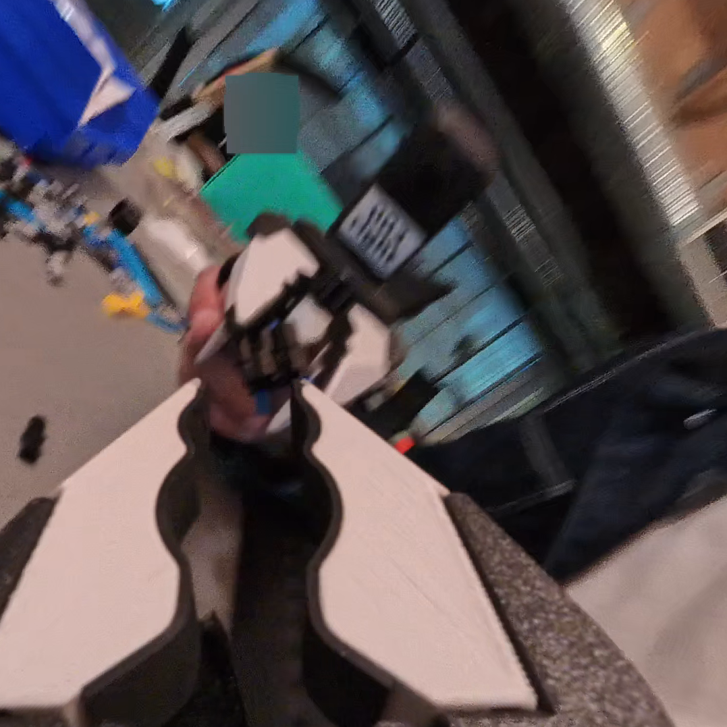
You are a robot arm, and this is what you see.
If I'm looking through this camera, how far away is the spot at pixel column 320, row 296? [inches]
11.1 inches
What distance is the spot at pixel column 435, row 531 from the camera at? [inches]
3.5 inches
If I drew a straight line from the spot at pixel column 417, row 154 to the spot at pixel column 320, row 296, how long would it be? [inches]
3.2 inches
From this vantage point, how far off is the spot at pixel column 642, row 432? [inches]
14.5 inches
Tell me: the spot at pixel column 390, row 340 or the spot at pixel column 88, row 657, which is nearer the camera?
the spot at pixel column 88, row 657
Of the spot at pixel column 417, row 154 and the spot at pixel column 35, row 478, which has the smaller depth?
the spot at pixel column 35, row 478
